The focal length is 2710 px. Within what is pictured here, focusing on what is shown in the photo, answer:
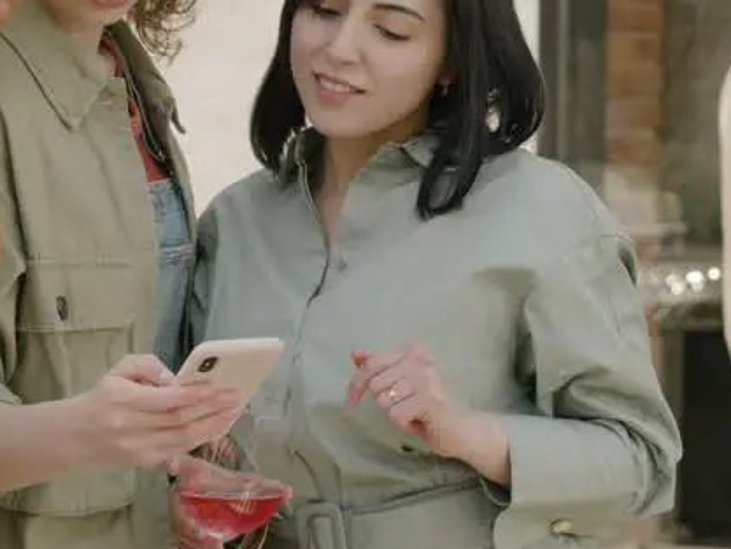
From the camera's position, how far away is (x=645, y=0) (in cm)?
615

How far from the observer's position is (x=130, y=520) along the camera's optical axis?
2.35 meters

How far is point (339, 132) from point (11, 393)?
419mm

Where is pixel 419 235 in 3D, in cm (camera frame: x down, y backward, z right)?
(-3, -244, 5)

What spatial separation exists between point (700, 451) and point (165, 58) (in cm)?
375

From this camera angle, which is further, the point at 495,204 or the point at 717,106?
the point at 717,106

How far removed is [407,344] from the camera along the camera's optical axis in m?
2.36

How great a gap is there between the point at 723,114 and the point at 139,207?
10.4 ft

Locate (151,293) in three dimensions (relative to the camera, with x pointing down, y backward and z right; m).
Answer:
(0.02, -2.36, -0.19)

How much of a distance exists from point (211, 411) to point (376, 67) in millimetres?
451

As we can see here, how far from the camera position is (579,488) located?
239 cm

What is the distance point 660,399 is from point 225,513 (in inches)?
19.7

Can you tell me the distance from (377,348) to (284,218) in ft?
0.63

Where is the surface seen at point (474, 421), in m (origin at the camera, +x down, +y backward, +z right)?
(0.13, -2.34, 0.09)

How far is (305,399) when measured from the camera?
7.92 feet

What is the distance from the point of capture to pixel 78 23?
2.36 m

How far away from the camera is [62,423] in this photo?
2115 mm

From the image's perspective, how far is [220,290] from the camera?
250cm

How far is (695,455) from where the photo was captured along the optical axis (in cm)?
610
